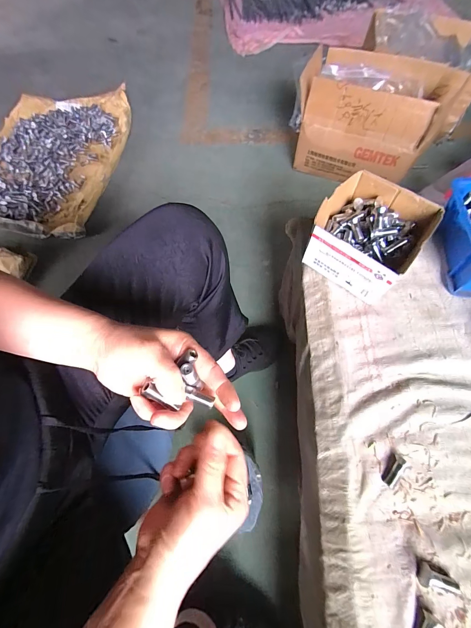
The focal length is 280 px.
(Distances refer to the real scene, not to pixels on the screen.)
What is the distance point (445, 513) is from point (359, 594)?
0.129 metres

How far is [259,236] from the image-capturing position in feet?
2.808

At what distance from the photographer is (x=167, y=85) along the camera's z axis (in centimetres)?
123.4

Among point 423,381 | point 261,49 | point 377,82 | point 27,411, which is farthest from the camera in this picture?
point 261,49

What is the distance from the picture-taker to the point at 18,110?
1147 millimetres

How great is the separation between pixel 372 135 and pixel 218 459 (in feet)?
3.141

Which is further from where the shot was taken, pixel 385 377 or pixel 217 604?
pixel 217 604

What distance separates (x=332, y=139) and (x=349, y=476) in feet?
3.010

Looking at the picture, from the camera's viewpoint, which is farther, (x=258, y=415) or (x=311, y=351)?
(x=258, y=415)

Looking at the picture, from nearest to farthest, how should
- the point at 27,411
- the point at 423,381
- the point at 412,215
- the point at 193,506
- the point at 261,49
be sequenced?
the point at 193,506, the point at 27,411, the point at 423,381, the point at 412,215, the point at 261,49

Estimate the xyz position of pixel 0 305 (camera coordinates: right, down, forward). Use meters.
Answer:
(-0.208, -0.007, 0.249)

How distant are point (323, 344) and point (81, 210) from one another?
0.876 meters

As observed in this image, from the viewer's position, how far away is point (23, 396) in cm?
29.0

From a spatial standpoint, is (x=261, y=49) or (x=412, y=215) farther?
(x=261, y=49)

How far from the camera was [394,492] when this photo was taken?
1.049ft

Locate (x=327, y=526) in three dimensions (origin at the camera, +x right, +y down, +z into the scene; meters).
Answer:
(0.106, 0.244, 0.323)

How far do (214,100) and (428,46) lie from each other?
31.06 inches

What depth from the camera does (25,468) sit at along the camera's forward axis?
26.1cm

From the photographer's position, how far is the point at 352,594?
287mm

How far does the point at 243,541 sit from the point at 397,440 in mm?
390

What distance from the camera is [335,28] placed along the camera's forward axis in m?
1.570

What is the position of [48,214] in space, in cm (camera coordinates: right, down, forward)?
(-61.3, -32.4, 92.2)

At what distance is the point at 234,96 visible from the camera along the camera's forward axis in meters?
1.272
